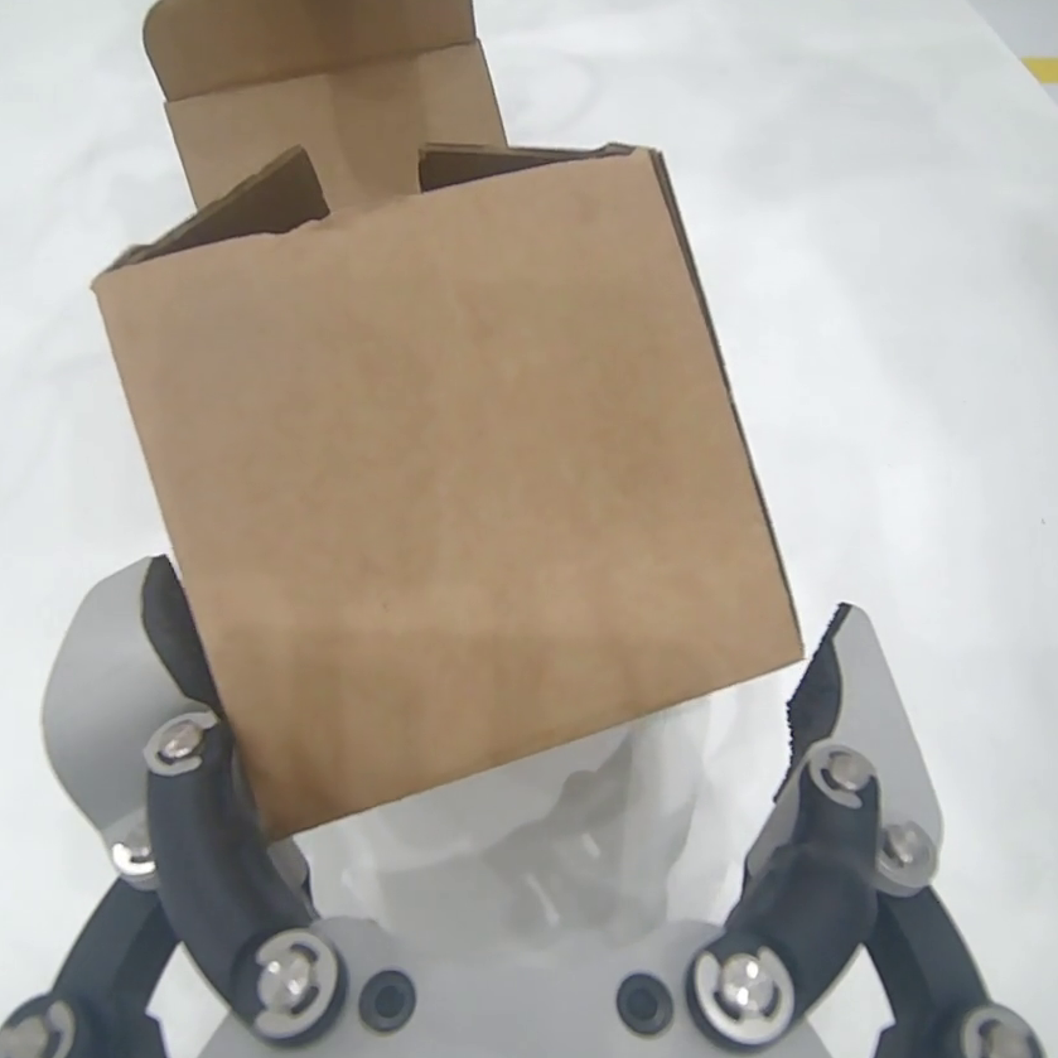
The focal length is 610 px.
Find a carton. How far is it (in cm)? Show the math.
Position in the image: (436, 421)
Edge pixels: (141, 443), (695, 276)
Apparent span = √((695 − 141)² + (443 − 276)²) = 579 px
Real span ≈ 8.6 cm
Distance from the camera = focal length × real span ÷ apparent span = 610 × 8.6 ÷ 579 = 9.1 cm
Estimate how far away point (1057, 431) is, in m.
0.19
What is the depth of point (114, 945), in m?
0.07
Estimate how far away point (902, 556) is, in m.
0.17
